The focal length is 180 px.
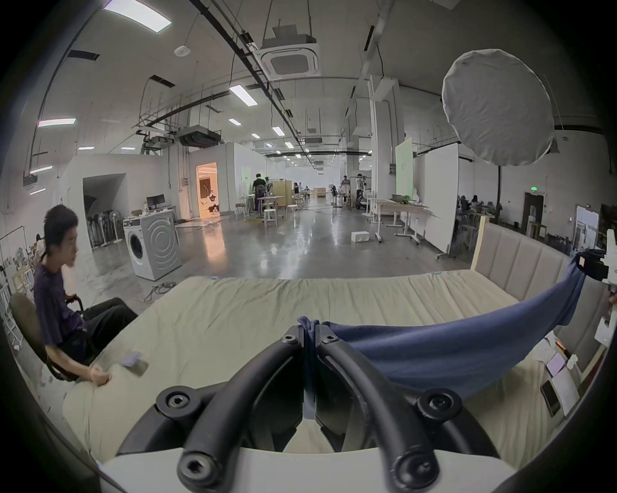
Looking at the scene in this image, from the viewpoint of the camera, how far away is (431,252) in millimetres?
2648

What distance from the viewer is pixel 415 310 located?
0.702 meters

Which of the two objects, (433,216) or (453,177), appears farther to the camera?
(433,216)

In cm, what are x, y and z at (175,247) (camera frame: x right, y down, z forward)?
(-187.8, -0.1, 215.6)

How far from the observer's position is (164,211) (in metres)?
1.909

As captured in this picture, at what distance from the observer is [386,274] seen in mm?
2043

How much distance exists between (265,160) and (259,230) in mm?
4166

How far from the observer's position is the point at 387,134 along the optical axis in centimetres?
478.8

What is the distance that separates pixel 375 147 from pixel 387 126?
0.865 m

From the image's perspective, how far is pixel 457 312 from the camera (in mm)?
628

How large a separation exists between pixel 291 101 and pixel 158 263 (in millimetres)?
6959

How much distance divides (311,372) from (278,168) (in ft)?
25.649

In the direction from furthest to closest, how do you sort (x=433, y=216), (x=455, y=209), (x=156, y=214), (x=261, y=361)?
(x=433, y=216), (x=455, y=209), (x=156, y=214), (x=261, y=361)

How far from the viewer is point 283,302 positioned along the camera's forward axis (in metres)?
0.826

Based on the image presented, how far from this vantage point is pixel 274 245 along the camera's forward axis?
3.279 metres

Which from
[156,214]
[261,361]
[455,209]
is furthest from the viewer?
[455,209]

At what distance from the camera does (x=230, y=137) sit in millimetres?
6201

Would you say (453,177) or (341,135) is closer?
(453,177)

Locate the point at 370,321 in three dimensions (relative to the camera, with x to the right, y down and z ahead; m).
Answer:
(0.250, 0.300, 0.675)

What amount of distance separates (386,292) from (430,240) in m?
2.715

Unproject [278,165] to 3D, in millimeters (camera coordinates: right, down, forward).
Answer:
(-1237, -3399, 7015)

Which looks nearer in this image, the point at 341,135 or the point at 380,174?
the point at 380,174

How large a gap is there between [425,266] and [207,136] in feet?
24.218
